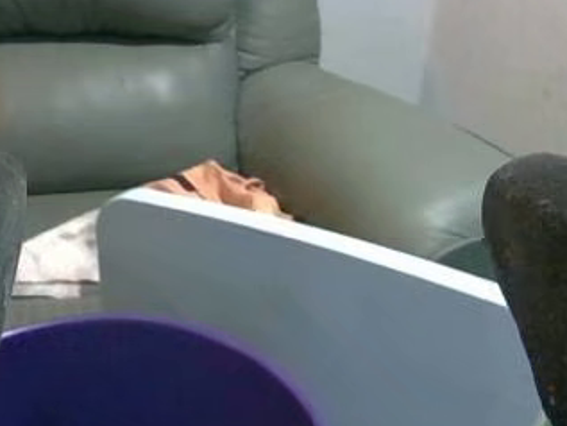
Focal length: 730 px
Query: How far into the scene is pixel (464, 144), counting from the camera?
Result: 91.9 centimetres
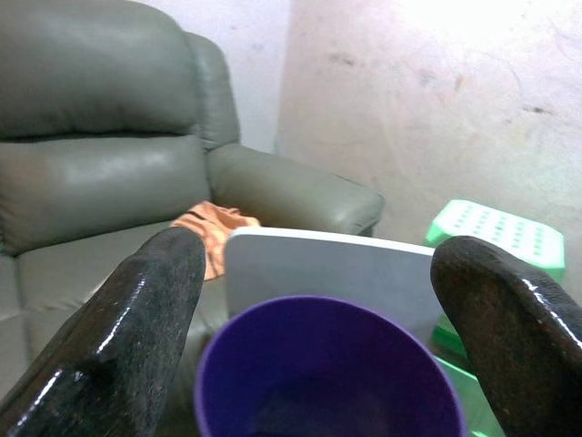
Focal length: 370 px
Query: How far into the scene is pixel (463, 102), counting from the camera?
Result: 101.5 centimetres
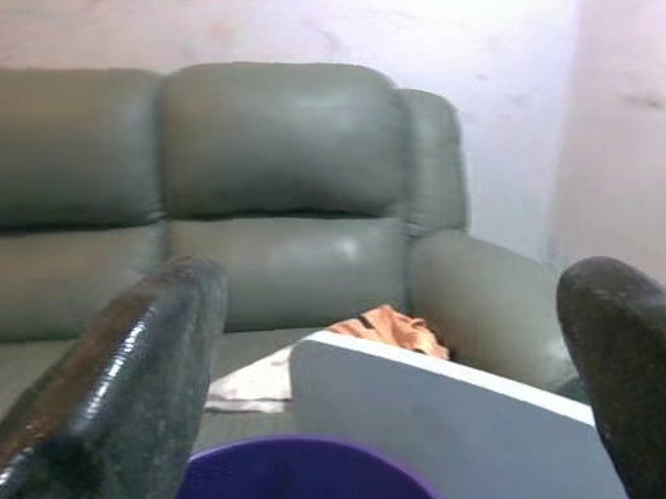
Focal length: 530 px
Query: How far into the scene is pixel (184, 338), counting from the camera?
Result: 7.7 centimetres
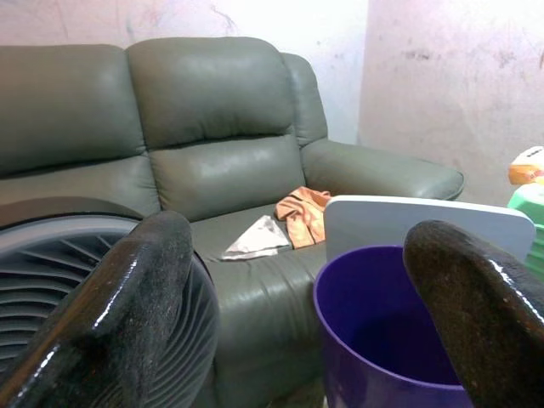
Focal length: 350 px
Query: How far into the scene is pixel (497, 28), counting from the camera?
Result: 105.8 centimetres
